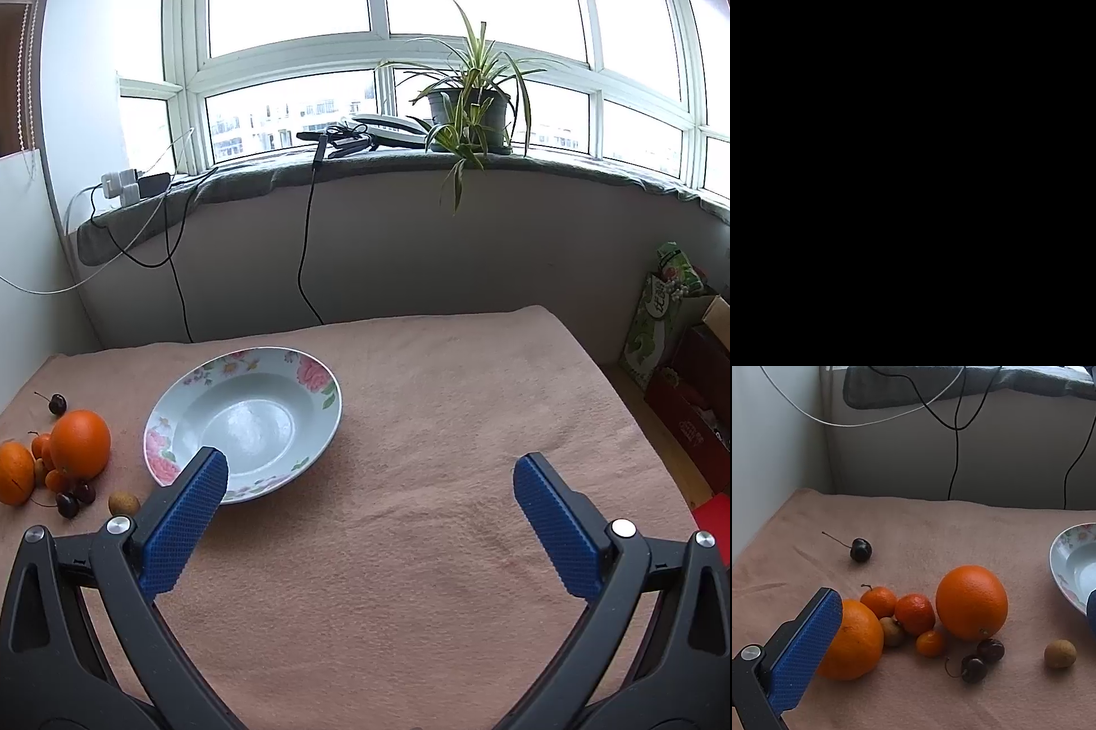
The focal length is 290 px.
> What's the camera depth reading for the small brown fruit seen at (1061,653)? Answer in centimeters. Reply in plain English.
Around 21.7 centimetres.
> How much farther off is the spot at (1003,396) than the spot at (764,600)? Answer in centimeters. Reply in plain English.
I'd say 14.2 centimetres.
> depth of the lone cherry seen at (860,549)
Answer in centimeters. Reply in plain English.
Maybe 34.5 centimetres.
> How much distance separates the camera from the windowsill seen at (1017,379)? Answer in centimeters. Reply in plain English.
Estimated at 42.2 centimetres.
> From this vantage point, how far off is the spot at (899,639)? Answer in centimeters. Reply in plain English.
That's 26.0 centimetres.
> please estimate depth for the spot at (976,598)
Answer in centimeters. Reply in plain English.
The camera is 23.5 centimetres from the spot at (976,598).
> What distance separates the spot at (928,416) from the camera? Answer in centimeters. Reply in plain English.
I'd say 49.1 centimetres.
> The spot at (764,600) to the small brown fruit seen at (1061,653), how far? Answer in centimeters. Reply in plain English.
It comes to 30.9 centimetres.
